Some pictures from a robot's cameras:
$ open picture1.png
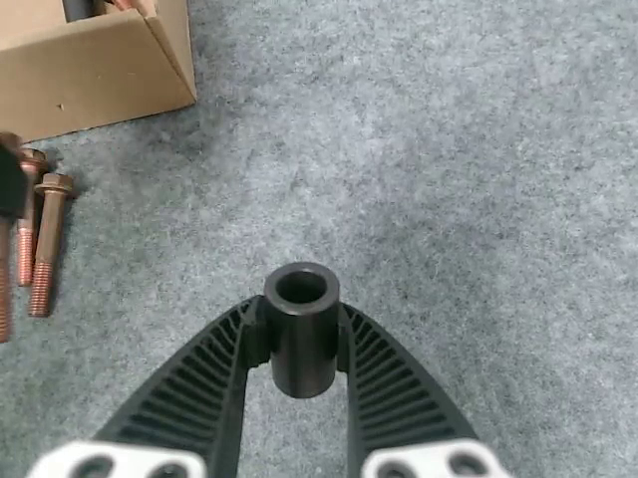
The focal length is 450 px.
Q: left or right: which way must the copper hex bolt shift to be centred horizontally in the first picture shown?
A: right
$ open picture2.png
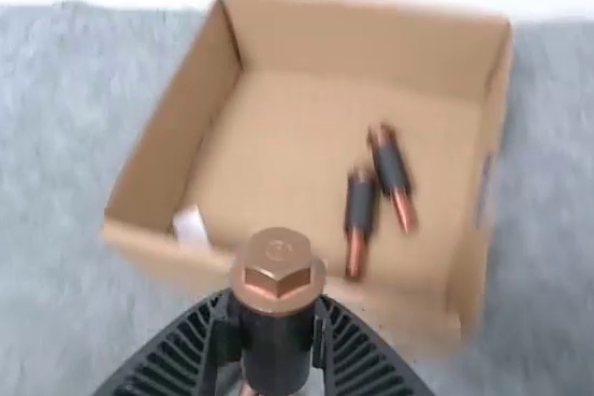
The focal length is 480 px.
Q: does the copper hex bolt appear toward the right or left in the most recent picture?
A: right
